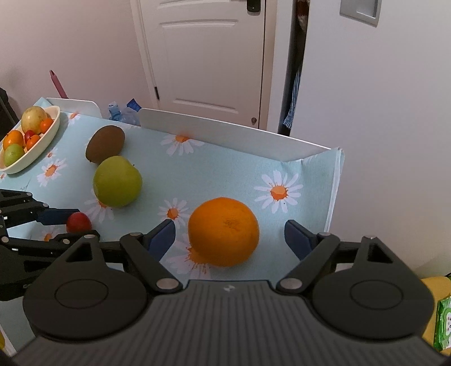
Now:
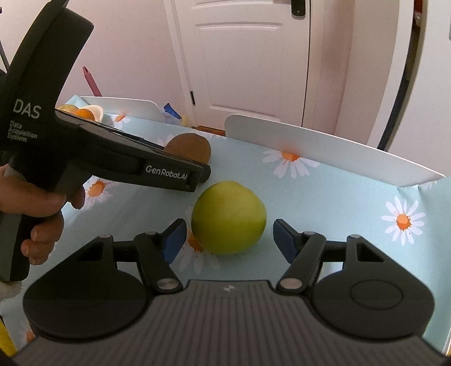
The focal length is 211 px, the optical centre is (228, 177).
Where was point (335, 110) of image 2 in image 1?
hidden
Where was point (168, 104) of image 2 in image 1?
[133, 100]
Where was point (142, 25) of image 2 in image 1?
[109, 25]
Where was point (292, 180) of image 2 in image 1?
[178, 157]
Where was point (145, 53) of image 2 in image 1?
[111, 52]
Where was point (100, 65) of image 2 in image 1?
[69, 66]
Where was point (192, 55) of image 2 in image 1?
[156, 53]
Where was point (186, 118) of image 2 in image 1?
hidden
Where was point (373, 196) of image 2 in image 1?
[249, 169]
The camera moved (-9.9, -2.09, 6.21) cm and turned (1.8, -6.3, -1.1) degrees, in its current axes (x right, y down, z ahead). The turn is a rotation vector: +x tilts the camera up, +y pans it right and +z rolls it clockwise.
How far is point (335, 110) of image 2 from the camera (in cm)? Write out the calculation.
Same point in image 1: hidden, so can't triangulate
Depth ~ 99.1 cm
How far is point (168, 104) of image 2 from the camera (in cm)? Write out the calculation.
Same point in image 1: (133, 100)
Lens distortion: too large to triangulate
Depth ~ 129.7 cm
